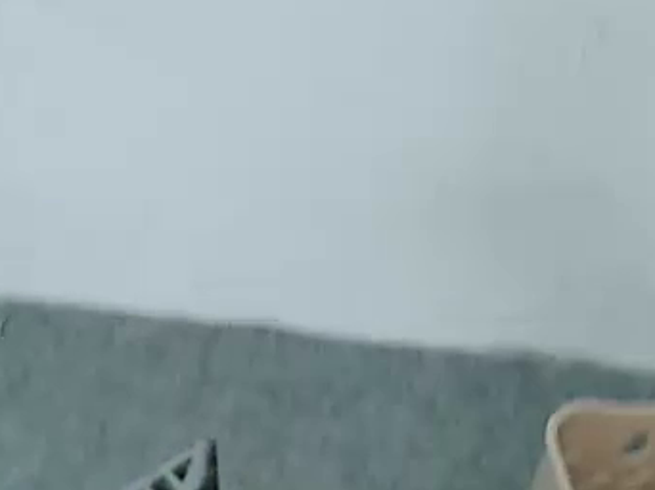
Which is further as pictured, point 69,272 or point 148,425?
point 69,272

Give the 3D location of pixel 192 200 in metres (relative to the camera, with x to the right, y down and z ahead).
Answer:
(-0.075, -0.025, 0.483)

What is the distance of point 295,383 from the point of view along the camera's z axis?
43.2 centimetres

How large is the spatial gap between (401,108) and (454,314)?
141mm

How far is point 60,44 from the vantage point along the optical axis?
427 millimetres

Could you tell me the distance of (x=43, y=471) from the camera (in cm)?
39.8

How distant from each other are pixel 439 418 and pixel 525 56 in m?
0.17

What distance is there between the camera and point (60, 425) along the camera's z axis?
1.361 ft

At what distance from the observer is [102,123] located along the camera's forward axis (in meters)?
0.46

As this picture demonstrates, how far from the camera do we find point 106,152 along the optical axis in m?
0.47

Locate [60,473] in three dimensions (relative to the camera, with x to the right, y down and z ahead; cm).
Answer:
(-12.6, 10.8, 39.8)

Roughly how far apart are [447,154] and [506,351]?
11.1 centimetres

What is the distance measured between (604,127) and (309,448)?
20.2 centimetres

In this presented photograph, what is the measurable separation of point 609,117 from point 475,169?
0.218ft

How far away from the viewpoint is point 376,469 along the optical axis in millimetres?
402

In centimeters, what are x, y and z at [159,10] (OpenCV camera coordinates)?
(-7.6, -10.5, 40.2)

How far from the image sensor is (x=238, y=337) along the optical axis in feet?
1.48

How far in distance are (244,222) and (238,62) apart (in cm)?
10.4

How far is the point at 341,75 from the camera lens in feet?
1.34
